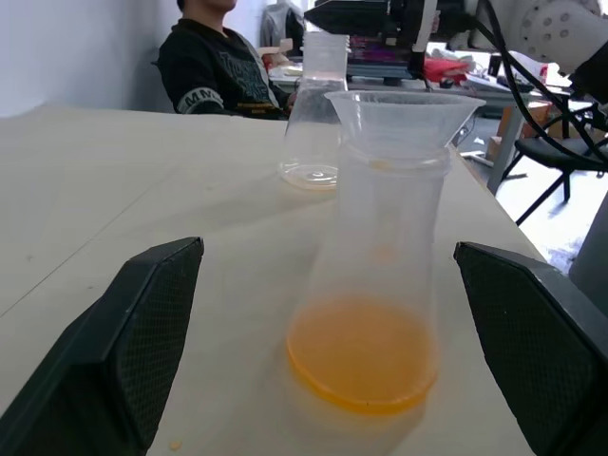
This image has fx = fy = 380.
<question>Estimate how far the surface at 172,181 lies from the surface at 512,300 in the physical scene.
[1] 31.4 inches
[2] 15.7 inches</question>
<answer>2</answer>
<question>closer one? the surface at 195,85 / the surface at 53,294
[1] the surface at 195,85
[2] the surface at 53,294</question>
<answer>2</answer>
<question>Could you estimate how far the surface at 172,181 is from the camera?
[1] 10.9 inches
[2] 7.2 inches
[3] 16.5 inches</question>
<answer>3</answer>
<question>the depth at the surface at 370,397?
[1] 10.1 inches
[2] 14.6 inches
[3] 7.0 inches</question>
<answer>3</answer>
